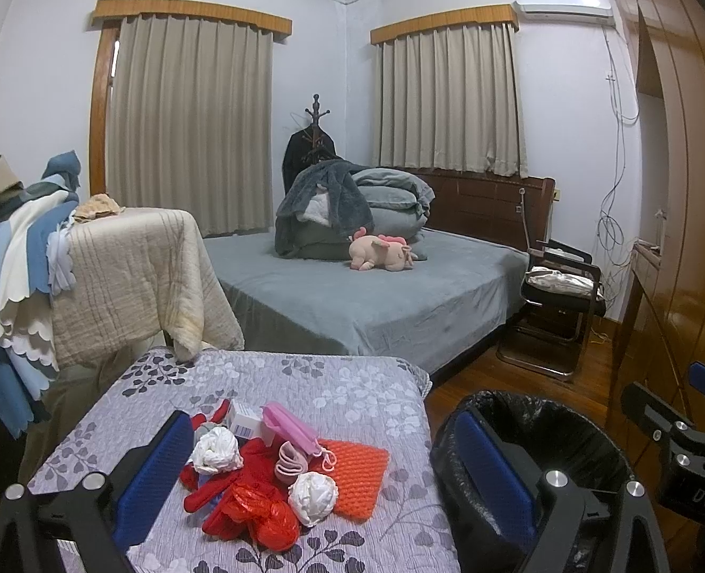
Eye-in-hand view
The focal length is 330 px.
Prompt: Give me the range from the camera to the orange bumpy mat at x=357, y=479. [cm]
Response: 33.5 cm.

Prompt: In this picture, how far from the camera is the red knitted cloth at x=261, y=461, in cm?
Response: 32.9 cm.

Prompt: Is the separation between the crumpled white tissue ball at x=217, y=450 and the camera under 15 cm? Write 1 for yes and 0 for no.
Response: 0

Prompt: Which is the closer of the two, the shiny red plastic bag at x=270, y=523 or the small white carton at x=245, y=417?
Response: The shiny red plastic bag.

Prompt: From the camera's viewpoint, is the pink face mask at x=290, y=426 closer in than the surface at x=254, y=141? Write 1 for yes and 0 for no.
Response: 1

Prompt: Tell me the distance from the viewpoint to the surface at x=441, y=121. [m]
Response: 2.533 m.

